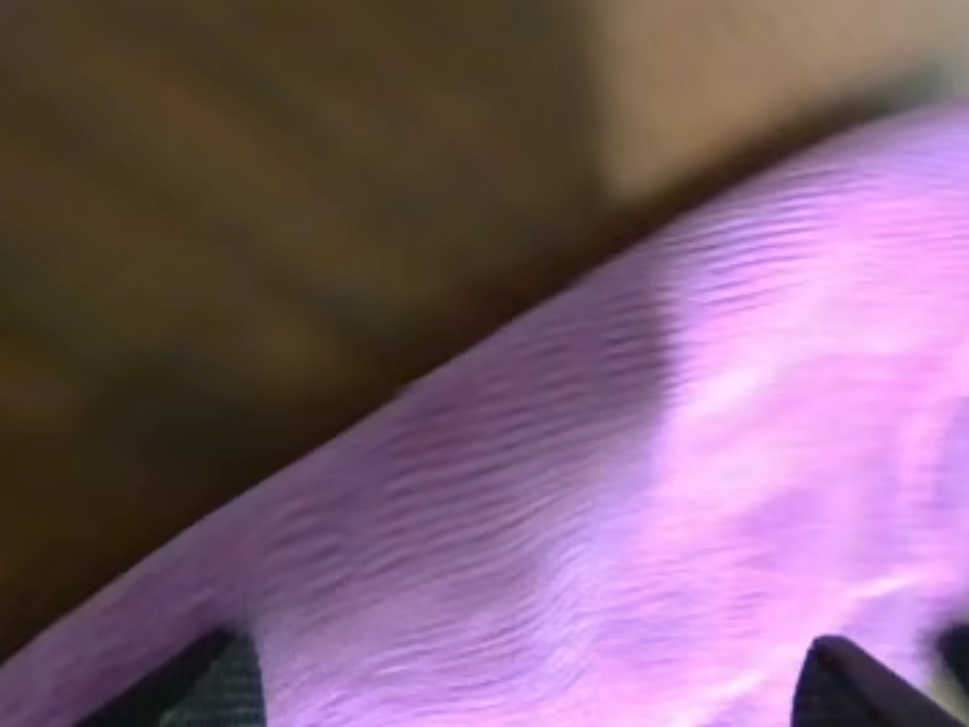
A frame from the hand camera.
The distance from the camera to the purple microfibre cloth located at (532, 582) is 129mm.
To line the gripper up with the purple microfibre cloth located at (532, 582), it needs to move 3mm to the right.
